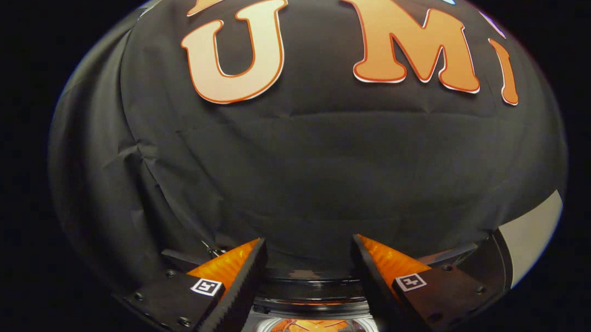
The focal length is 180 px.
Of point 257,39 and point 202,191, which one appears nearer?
point 257,39

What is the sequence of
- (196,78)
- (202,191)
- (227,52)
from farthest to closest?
(202,191), (196,78), (227,52)

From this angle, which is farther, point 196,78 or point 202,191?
point 202,191

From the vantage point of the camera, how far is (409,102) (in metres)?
0.33

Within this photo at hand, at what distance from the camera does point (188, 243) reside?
23.24 inches

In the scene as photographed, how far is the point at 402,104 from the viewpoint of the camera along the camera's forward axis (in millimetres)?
336

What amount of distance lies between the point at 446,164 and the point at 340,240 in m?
0.47

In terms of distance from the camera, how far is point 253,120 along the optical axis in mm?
434

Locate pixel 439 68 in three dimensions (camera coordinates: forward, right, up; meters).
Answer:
(0.256, 0.332, 0.272)

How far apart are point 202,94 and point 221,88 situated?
68 mm

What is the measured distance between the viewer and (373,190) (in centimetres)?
46.7

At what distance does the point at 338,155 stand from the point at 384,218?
0.983ft

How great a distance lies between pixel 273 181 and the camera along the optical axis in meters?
0.52

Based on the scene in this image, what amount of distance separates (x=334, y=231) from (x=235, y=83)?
1.990 ft

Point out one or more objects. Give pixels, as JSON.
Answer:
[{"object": "small washing machine", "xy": [313, 305]}]

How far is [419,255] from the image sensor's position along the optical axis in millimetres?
599

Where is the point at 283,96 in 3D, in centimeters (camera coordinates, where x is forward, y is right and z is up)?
(38.6, -3.0, 18.4)

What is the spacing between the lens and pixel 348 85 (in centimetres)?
34.3
